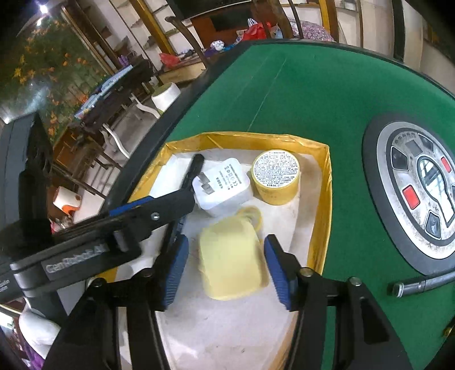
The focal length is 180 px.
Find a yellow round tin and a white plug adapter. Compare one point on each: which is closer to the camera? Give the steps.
Yellow round tin: pixel (276, 179), depth ≈ 13.4 cm
White plug adapter: pixel (222, 188), depth ≈ 15.4 cm
Depths: 13.4 < 15.4
Closer: yellow round tin
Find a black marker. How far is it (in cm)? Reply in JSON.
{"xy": [193, 168], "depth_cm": 19.1}
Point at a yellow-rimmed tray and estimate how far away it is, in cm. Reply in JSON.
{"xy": [324, 199], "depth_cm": 11.5}
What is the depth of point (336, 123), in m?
0.18
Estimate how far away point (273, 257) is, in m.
0.09
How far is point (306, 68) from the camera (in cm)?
25.5
